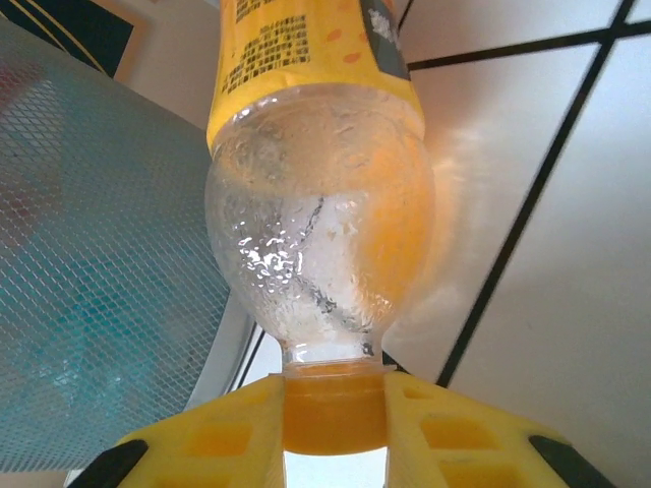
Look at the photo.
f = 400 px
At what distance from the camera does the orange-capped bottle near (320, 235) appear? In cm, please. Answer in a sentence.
The orange-capped bottle near (320, 235) has a depth from the camera of 7.9 cm.
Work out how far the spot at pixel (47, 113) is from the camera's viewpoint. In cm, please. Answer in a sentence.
In camera coordinates, the spot at pixel (47, 113) has a depth of 16.3 cm.
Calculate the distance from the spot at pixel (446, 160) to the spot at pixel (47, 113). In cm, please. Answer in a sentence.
The distance of the spot at pixel (446, 160) from the spot at pixel (47, 113) is about 15.9 cm.
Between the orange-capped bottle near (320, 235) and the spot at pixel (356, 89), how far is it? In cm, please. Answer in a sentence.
The real-world distance between the spot at pixel (356, 89) and the orange-capped bottle near (320, 235) is approximately 3.5 cm.
